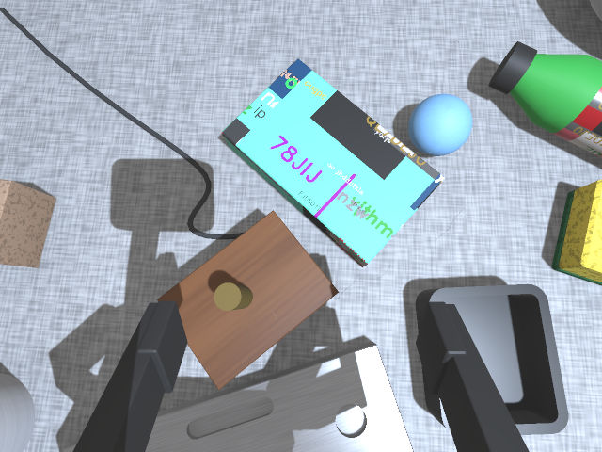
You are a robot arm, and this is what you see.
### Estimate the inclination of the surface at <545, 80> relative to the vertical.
48°

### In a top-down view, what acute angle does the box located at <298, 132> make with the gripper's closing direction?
43°

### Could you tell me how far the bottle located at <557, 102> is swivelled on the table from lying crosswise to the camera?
31°

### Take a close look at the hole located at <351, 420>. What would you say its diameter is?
0.7 in

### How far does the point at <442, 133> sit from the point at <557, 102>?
2.9 in

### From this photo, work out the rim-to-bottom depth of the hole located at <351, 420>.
0.2 in

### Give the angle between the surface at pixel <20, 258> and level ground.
90°

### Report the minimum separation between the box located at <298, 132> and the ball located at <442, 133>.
0.3 in

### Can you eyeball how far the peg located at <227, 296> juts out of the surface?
1.3 in

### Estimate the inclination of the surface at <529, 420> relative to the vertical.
2°

